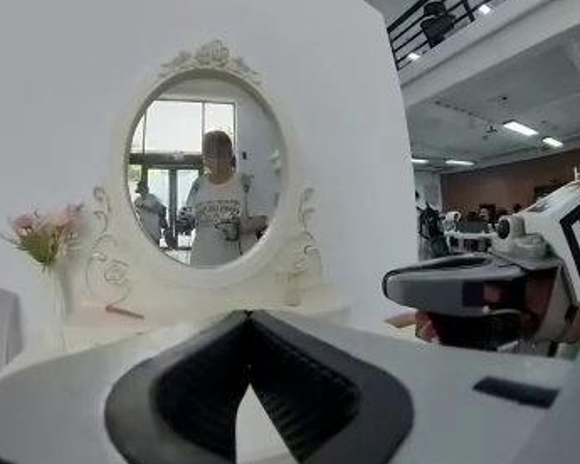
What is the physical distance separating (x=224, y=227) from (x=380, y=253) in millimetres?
578

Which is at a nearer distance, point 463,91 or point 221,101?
point 221,101

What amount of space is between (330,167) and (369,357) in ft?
2.606

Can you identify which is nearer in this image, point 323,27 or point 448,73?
point 323,27

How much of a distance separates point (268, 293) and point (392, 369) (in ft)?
2.327

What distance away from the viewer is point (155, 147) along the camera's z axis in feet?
2.039

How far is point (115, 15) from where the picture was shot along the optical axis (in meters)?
0.491

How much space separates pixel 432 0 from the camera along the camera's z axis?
256.3cm

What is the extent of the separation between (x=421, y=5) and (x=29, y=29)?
428.5 centimetres

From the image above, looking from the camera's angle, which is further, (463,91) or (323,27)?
(463,91)

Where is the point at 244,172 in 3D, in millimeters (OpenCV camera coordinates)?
(-133, -178, 735)

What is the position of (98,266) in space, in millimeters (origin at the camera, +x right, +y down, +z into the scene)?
(-488, 108, 550)

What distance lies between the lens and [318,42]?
795 millimetres

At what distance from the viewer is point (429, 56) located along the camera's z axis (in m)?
2.608

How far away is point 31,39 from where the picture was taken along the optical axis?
391 millimetres

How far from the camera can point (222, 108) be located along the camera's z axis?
696mm

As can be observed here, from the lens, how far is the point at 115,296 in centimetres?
57.3
